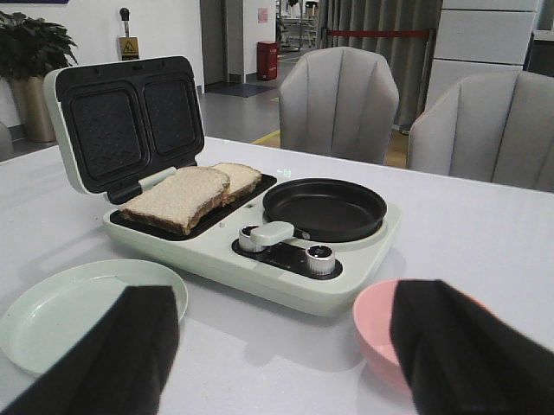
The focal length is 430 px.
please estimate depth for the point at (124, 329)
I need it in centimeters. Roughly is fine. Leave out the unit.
9
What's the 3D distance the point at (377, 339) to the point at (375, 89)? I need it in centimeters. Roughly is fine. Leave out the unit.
144
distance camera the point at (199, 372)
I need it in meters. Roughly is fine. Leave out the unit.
0.40
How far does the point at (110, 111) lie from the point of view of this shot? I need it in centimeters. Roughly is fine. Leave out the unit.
58
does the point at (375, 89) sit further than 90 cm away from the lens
yes
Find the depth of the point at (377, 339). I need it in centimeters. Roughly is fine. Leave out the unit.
42
